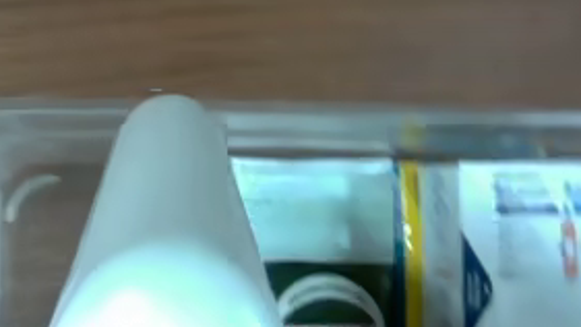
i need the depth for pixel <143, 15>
In camera coordinates, pixel <143, 15> has a depth of 34.0 cm.

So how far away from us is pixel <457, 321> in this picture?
From the lens, pixel <457, 321> is about 29.7 cm away.

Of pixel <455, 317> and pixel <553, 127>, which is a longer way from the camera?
Comparing how far pixel <455, 317> and pixel <553, 127> are from the camera, the farther is pixel <553, 127>.

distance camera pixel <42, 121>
The range from the camera to pixel <42, 121> is 31.6 cm.

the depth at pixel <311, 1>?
Relative to the camera, pixel <311, 1> sits at a depth of 37.0 cm.

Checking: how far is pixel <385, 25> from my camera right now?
Relative to the camera, pixel <385, 25> sits at a depth of 38.2 cm.

